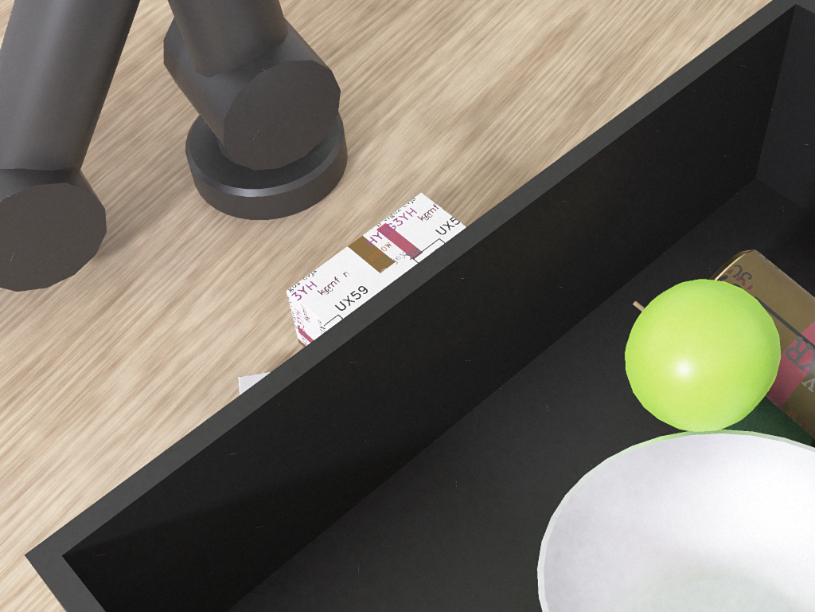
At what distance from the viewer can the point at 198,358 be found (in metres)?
0.862

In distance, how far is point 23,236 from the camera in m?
0.821

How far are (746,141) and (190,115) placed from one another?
45.6 cm

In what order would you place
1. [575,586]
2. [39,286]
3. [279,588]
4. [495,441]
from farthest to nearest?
[39,286] → [495,441] → [279,588] → [575,586]

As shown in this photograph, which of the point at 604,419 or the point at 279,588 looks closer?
the point at 279,588

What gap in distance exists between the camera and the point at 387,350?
68.7 centimetres

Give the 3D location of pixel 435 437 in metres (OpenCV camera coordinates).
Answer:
(0.019, 0.088, 0.802)

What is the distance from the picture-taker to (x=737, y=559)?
639 mm

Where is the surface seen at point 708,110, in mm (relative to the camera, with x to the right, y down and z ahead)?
(200, -130, 796)

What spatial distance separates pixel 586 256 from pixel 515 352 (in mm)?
80

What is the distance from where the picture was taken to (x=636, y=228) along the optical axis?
0.827 metres

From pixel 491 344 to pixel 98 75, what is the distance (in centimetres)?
31.2

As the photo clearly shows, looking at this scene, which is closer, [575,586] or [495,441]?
[575,586]

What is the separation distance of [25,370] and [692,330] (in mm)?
494

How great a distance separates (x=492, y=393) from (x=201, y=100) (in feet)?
0.978

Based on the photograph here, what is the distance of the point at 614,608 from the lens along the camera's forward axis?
0.620 metres

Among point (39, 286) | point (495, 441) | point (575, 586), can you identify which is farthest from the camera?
point (39, 286)

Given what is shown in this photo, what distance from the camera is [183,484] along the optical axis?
24.51 inches

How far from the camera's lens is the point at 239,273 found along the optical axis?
2.976 feet

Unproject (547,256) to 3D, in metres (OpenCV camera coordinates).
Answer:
(0.089, -0.031, 0.759)

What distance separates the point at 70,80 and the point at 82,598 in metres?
0.356

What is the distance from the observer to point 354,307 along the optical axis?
800 mm

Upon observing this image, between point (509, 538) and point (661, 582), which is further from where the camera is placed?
point (509, 538)
